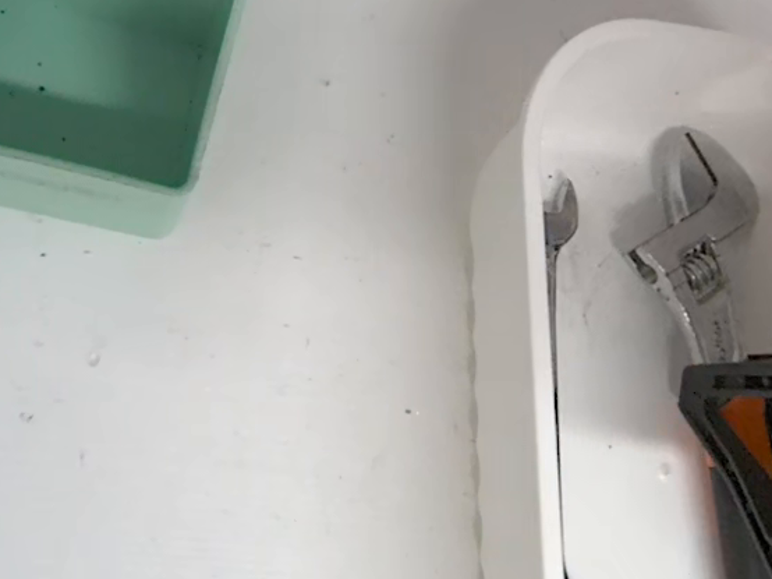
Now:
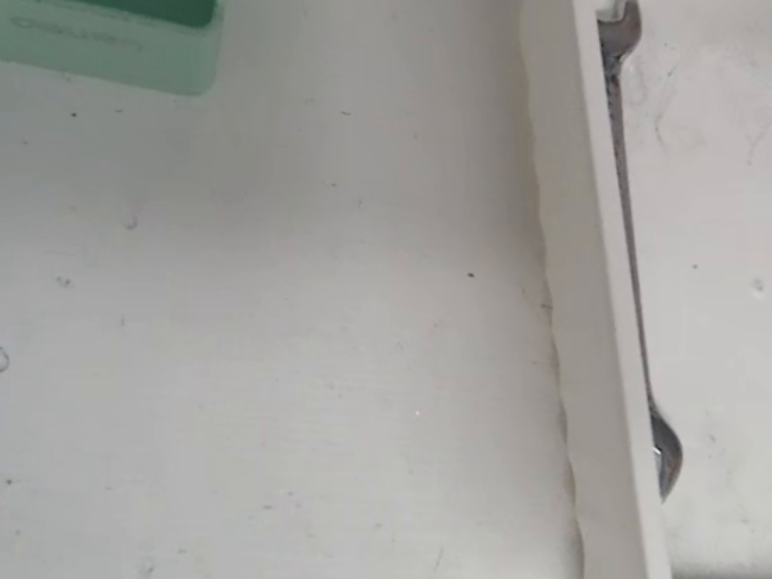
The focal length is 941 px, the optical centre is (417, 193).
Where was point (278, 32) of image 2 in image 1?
[237, 181]
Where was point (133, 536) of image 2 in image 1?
out of view
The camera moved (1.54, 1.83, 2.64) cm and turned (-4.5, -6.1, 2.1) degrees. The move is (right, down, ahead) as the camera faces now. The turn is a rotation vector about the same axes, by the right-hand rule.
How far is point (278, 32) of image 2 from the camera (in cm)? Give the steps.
Match in image 1: (237, 181)
Lens distortion: small, but non-square pixels can throw off triangulation
Depth by eye ≈ 27.9 cm
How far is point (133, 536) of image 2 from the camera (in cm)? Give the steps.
Match in image 1: out of view, so can't triangulate
Depth by eye ≈ 23.8 cm
